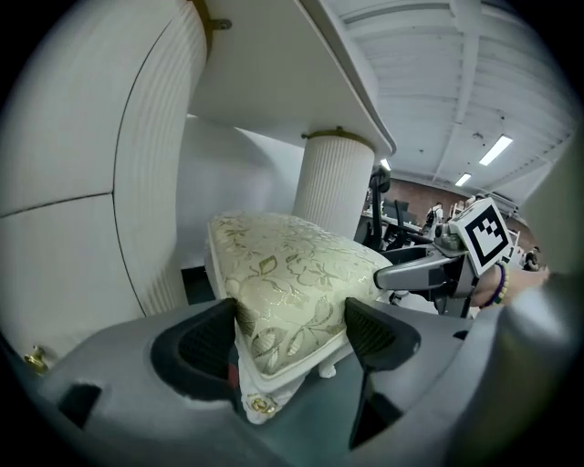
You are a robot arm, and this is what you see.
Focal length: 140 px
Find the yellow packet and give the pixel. The camera can't see the yellow packet from here.
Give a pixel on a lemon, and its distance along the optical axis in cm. I don't see any lemon in this image.
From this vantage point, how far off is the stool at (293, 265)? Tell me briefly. It's about 10.1 cm away.
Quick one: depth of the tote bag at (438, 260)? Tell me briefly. I don't see any tote bag in this image.
